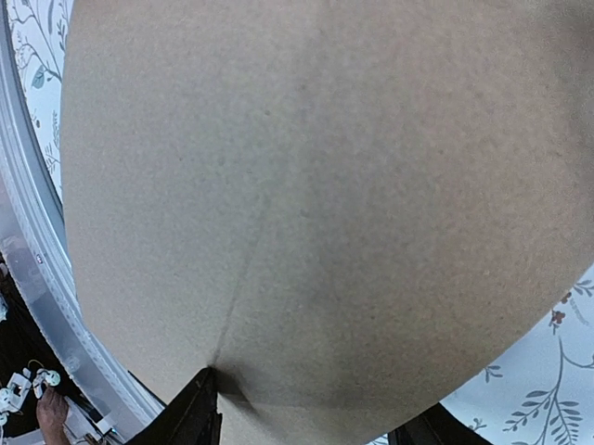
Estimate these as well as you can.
- Between point (183, 89) and point (443, 27), which is nearer the lens? Reply in plain English.
- In this photo, of point (443, 27) and point (183, 89), the one closer to the camera is point (443, 27).
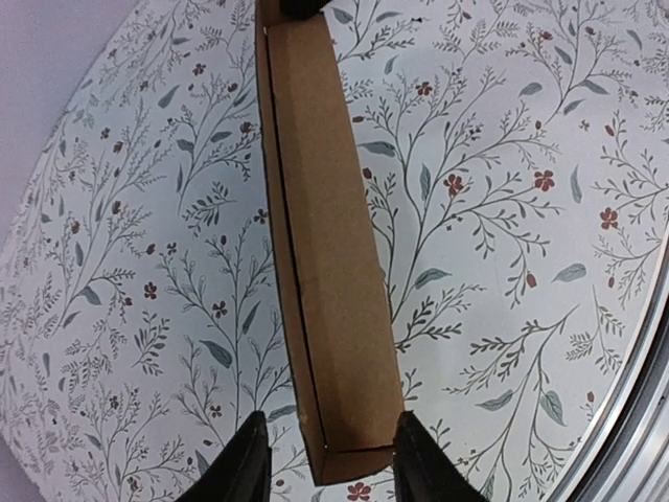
- Between point (320, 374) and point (578, 410), which is nearer the lens? Reply in plain English.
- In this photo, of point (578, 410) and point (320, 374), the one closer to the camera is point (320, 374).
